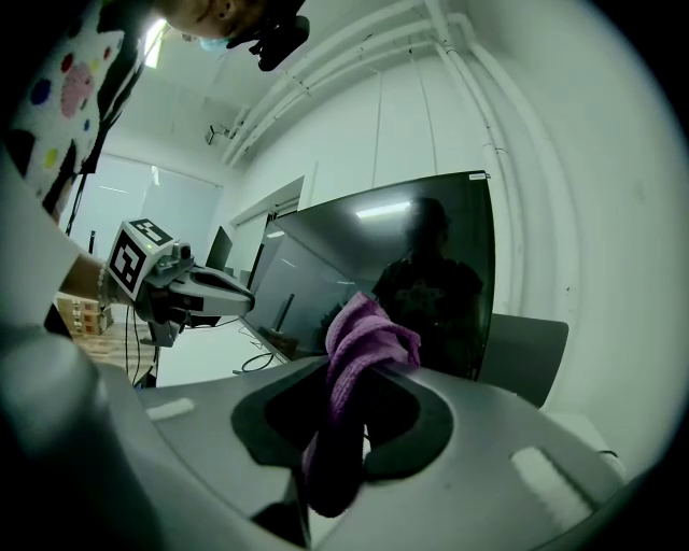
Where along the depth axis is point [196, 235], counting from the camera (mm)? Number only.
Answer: 2121
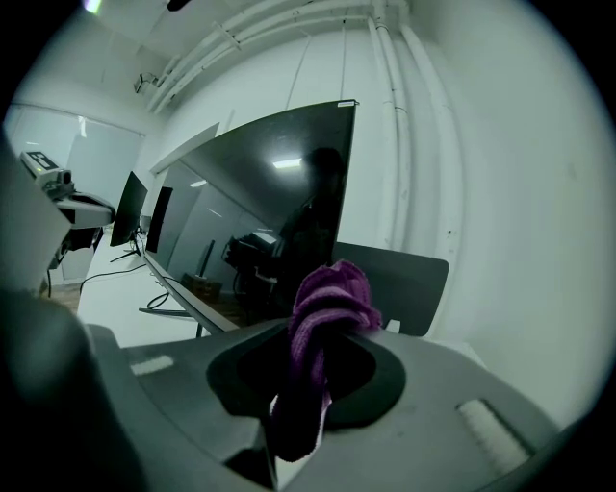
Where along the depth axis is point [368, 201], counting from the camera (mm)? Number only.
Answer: 513
